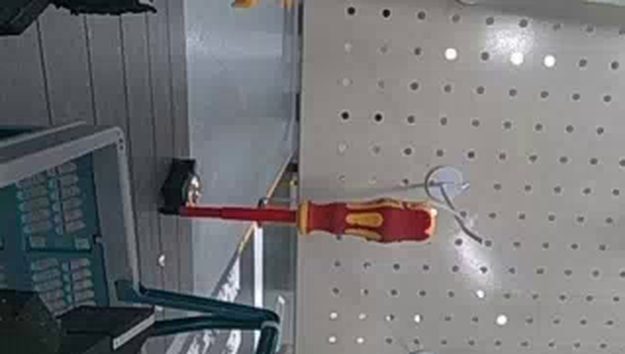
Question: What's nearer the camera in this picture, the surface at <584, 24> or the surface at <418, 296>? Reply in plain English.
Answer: That's the surface at <584, 24>.

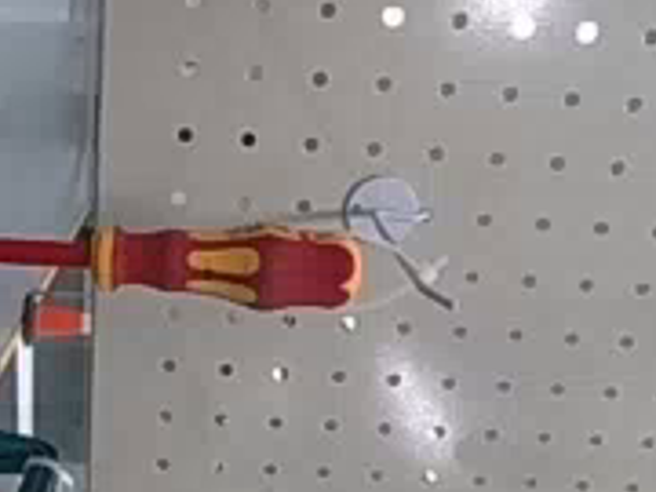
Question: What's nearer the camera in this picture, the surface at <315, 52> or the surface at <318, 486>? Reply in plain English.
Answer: That's the surface at <315, 52>.

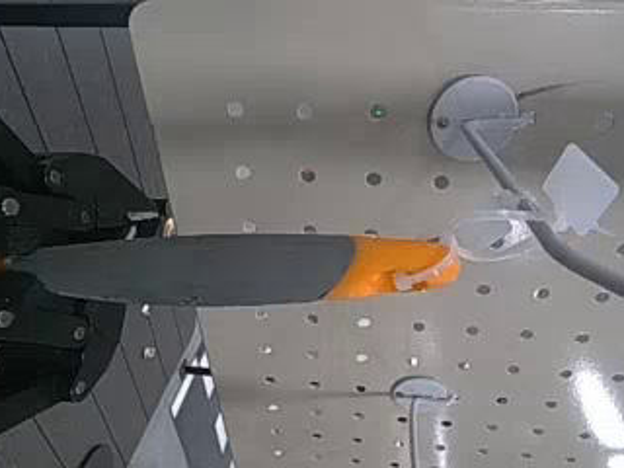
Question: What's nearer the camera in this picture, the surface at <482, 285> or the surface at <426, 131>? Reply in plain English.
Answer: That's the surface at <426, 131>.

